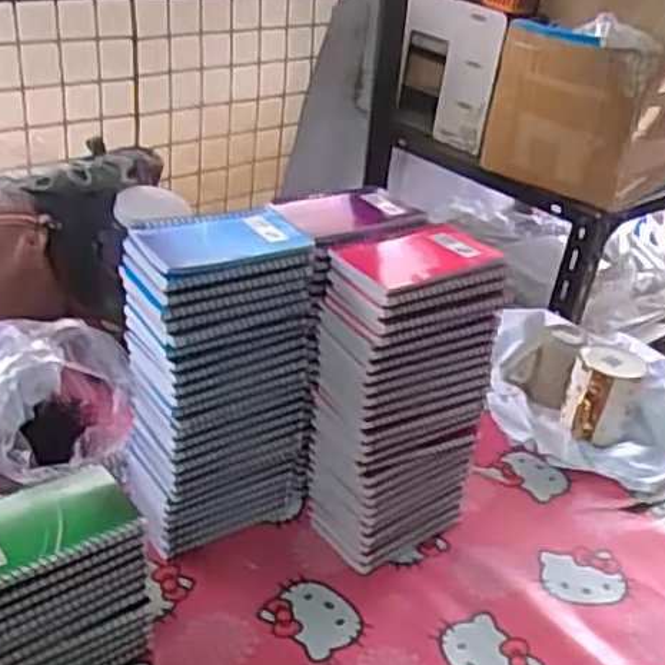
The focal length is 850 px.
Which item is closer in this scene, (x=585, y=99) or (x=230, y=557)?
(x=230, y=557)

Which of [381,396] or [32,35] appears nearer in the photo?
[381,396]

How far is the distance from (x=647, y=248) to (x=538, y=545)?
98.4cm

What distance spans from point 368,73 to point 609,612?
99.5 centimetres

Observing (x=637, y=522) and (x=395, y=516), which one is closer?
(x=395, y=516)

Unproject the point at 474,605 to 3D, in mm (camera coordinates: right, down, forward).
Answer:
(126, 244, 762)

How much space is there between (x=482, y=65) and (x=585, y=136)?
0.742 ft

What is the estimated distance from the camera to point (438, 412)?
74.7cm

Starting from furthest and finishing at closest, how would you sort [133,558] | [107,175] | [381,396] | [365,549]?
[107,175]
[365,549]
[381,396]
[133,558]

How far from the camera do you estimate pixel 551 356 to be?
40.69 inches

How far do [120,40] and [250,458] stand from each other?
664mm

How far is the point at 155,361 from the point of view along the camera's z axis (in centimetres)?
69.4

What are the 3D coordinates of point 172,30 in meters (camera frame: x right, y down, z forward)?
(-0.226, -0.425, 1.204)

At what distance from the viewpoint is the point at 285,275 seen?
0.703m

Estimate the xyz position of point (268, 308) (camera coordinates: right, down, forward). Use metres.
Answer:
(-0.053, -0.020, 0.708)

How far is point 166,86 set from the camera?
123.8cm

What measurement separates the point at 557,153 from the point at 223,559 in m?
0.719

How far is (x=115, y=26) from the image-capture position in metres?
1.139

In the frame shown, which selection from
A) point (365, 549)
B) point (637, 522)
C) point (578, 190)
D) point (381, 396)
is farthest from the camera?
point (578, 190)

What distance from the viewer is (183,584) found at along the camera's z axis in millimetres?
754

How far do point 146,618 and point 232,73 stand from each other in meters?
0.881

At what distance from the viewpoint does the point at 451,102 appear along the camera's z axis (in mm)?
1328

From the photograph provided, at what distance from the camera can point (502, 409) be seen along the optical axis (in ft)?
3.140
